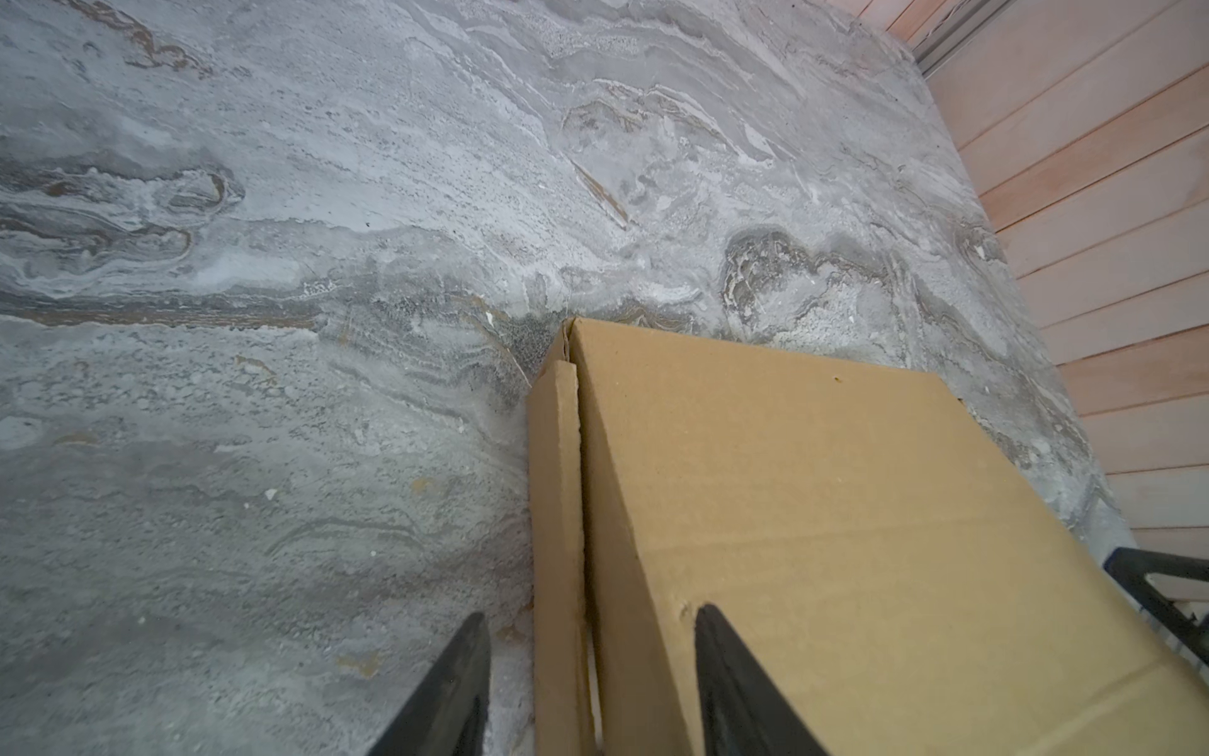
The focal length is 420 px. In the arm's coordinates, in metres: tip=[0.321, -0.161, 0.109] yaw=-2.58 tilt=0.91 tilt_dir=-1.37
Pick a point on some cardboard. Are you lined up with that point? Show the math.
Cardboard: at (800, 489)
Spot straight below the gripper: (491, 602)
Error right in the image ≈ 0.099 m
Error up in the image ≈ 0.037 m
Image right, in the arm's axes = (cos(yaw), sin(yaw)) = (cos(-2.58), sin(-2.58)) = (-0.846, -0.533)
Image up, in the arm's axes = (-sin(yaw), cos(yaw)) = (0.533, -0.846)
Move = error right * image right + error up * image up = 0.099 * (-0.846, -0.533) + 0.037 * (0.533, -0.846) = (-0.064, -0.084) m
New position = tip + move = (0.321, -0.161) + (-0.064, -0.084) = (0.257, -0.245) m
Distance to move = sqrt((-0.064)^2 + (-0.084)^2) = 0.106 m
Lined up (within 0.02 m)? 0.106 >= 0.02, so no
